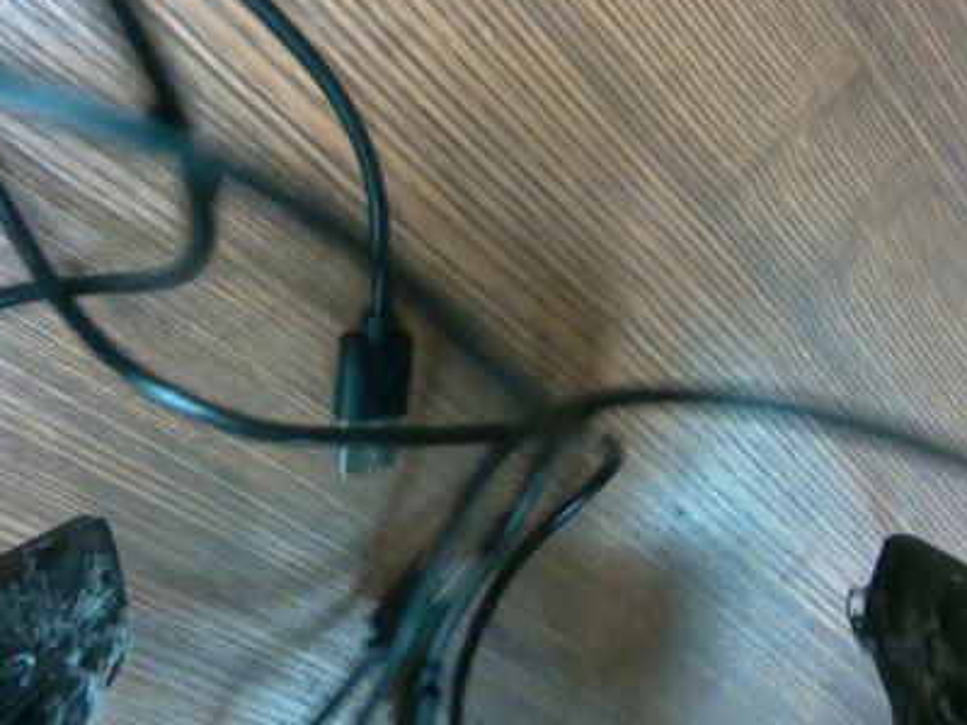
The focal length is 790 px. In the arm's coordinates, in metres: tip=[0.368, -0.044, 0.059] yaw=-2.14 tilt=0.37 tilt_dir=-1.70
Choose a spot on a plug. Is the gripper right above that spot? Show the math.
Plug: at (376, 345)
Where the gripper would land: (384, 359)
Gap right in the image ≈ -0.001 m
Gap up in the image ≈ 0.004 m
Image right, in the arm's axes = (cos(yaw), sin(yaw)) = (cos(-2.14), sin(-2.14)) = (-0.539, -0.842)
Image up, in the arm's axes = (-sin(yaw), cos(yaw)) = (0.842, -0.539)
Move = gap right × image right + gap up × image up = -0.001 × (-0.539, -0.842) + 0.004 × (0.842, -0.539) = (0.004, -0.001) m
New position = tip + move = (0.368, -0.044) + (0.004, -0.001) = (0.372, -0.045) m
Distance to move = √(0.004² + (-0.001)²) = 0.004 m
Lined up (within 0.02 m)? 0.004 < 0.02, so yes
